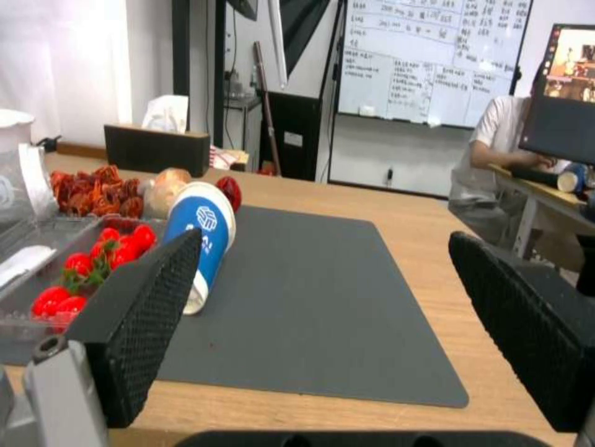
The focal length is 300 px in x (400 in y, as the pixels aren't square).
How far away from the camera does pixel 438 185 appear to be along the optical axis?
2.976 metres

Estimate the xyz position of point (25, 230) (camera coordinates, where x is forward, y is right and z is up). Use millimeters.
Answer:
(404, -372, -7)

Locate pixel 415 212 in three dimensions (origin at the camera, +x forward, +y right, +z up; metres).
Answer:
(0.724, 0.279, 0.021)

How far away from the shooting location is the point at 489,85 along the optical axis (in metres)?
2.489

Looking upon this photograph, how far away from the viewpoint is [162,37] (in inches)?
35.72

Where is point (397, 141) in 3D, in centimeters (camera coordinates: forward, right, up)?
(285.7, 92.9, 58.5)

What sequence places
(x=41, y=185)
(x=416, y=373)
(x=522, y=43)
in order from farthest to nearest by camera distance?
1. (x=522, y=43)
2. (x=41, y=185)
3. (x=416, y=373)

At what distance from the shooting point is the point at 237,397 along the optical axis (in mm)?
247

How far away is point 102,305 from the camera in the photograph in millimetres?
73

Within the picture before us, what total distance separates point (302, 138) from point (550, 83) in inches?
73.92

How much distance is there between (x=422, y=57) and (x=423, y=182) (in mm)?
918

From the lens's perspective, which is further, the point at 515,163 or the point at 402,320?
the point at 515,163

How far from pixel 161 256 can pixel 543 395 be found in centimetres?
11.2

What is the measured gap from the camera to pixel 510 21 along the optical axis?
7.742ft

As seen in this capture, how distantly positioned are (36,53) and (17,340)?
75.1 centimetres

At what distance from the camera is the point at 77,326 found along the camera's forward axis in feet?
0.223

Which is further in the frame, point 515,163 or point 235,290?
point 515,163

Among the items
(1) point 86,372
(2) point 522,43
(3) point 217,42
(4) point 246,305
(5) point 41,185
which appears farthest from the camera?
(2) point 522,43

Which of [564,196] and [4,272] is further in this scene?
[564,196]

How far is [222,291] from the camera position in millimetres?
364

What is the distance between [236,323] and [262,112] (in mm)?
2557

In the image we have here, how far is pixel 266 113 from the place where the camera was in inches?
106.06

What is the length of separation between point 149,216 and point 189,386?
32.7 cm
